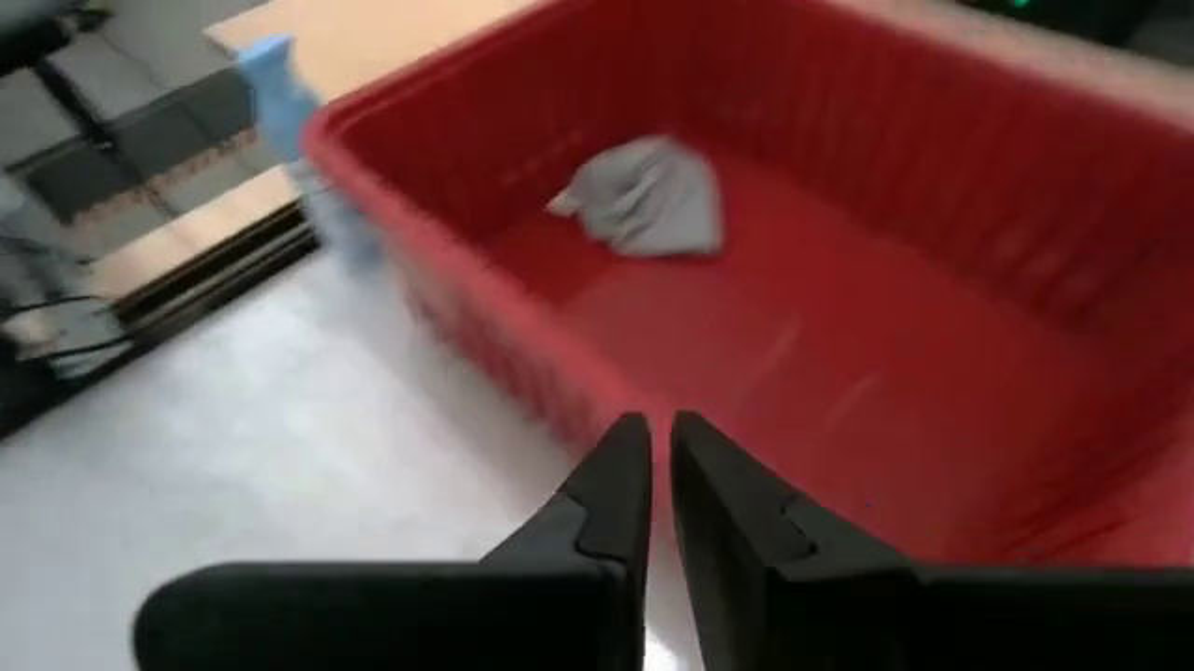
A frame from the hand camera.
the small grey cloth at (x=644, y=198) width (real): 7 inches
